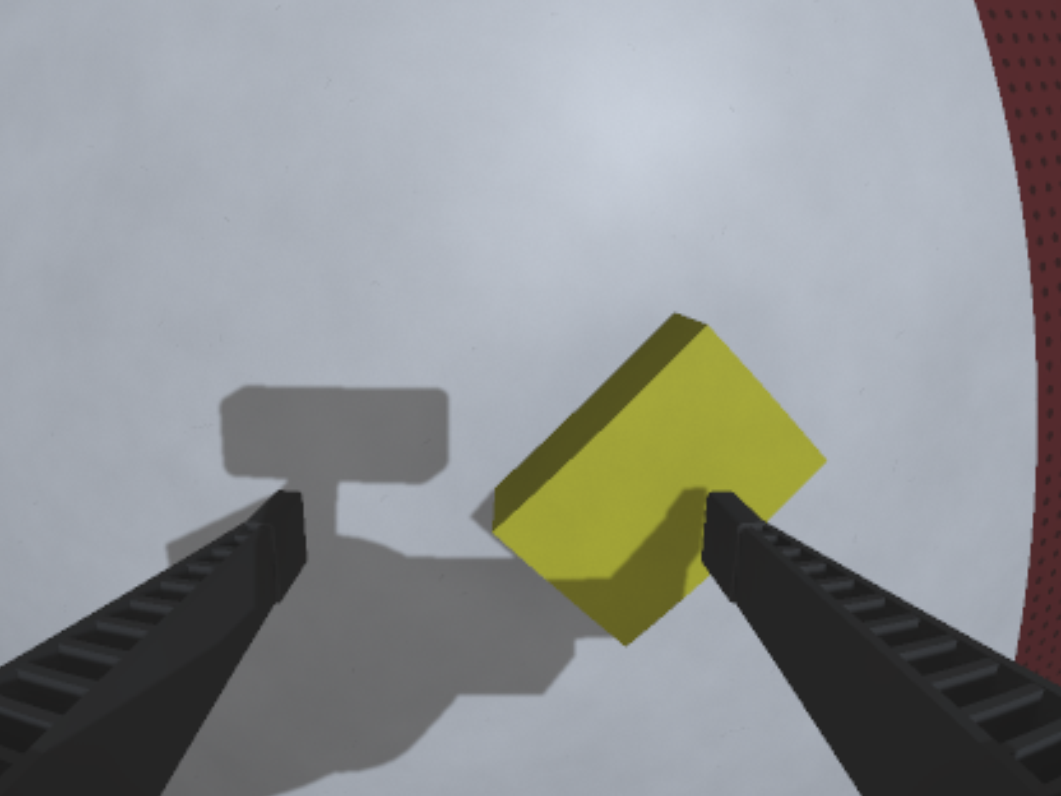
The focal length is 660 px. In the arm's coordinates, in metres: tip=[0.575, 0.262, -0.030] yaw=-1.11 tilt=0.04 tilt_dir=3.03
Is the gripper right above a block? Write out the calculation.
Block: at (651, 478)
Going straight down, the gripper lands at: (506, 468)
Offset right in the picture: about 0.038 m
Offset up in the picture: about 0.009 m
Picture right, in the arm's axes = (cos(yaw), sin(yaw)) = (cos(-1.11), sin(-1.11)) = (0.445, -0.896)
Picture up, in the arm's axes = (-sin(yaw), cos(yaw)) = (0.896, 0.445)
Move = offset right * picture right + offset up * picture up = 0.038 * (0.445, -0.896) + 0.009 * (0.896, 0.445) = (0.025, -0.030) m
New position = tip + move = (0.575, 0.262) + (0.025, -0.030) = (0.600, 0.232) m
Length of the move = sqrt(0.025^2 + (-0.030)^2) = 0.039 m
Lined up (within 0.02 m)? 0.039 >= 0.02, so no
